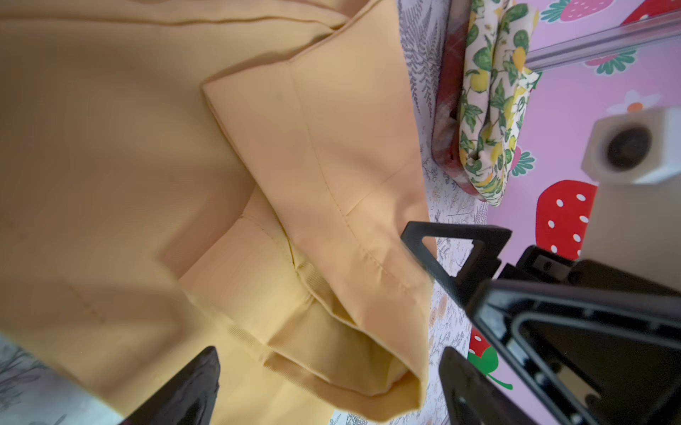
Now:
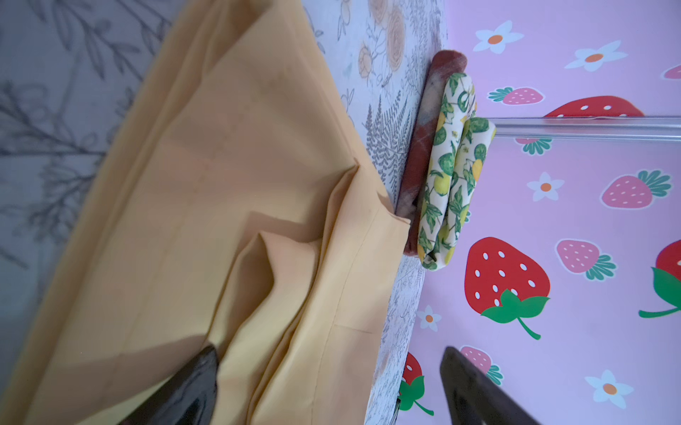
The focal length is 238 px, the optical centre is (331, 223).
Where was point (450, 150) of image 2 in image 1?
[485, 44]
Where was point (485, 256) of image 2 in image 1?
[560, 203]
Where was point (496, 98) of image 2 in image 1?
[551, 17]
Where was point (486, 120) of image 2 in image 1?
[524, 5]
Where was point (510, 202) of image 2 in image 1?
[585, 136]
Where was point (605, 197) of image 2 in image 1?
out of view
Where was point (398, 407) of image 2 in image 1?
hidden
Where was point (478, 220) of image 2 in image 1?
[544, 165]
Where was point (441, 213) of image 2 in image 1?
[481, 110]
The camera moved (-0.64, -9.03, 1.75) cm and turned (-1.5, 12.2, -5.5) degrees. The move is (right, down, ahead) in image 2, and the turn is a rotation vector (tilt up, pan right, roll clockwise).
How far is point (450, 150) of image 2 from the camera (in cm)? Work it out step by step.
In image 1: (485, 44)
Lens distortion: small, but non-square pixels can throw off triangulation
Depth ≈ 24.4 cm
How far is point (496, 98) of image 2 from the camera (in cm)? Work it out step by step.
In image 1: (551, 17)
Lens distortion: small, but non-square pixels can throw off triangulation
Depth ≈ 49.5 cm
